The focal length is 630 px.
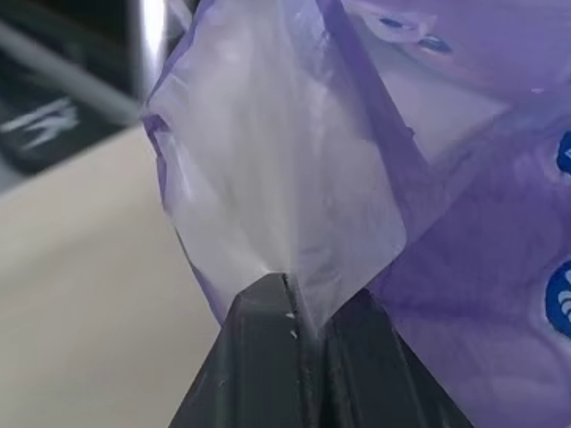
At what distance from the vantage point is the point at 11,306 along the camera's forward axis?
156 mm

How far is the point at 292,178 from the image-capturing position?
92mm

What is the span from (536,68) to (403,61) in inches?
1.08

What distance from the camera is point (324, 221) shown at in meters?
0.088

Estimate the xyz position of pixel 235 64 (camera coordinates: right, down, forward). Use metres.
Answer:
(-0.009, -0.028, 0.118)

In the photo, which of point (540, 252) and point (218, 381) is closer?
point (218, 381)

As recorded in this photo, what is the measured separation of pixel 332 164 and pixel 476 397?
48 millimetres

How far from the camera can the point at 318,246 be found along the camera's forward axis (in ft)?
0.286

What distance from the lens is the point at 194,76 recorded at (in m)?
0.129

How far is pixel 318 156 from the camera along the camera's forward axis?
0.295ft

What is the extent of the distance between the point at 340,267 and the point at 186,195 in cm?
4.9

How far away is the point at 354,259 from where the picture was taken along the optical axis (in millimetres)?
86

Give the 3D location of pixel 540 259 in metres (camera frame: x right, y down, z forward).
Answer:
(0.047, 0.008, 0.118)

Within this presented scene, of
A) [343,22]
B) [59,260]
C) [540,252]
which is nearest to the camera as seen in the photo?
[343,22]

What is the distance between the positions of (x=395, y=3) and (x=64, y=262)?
0.346 ft

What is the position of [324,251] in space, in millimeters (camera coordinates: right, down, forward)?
(5, 5, 87)

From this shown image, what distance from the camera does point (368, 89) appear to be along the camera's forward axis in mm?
92

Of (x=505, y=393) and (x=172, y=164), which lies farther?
(x=172, y=164)

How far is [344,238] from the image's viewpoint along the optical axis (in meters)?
0.087

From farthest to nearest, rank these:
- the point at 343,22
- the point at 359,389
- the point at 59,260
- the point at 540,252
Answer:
the point at 59,260
the point at 540,252
the point at 343,22
the point at 359,389

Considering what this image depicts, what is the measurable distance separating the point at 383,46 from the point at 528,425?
7.6cm

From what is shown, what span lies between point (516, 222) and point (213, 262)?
0.056 meters

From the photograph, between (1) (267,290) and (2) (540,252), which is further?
(2) (540,252)
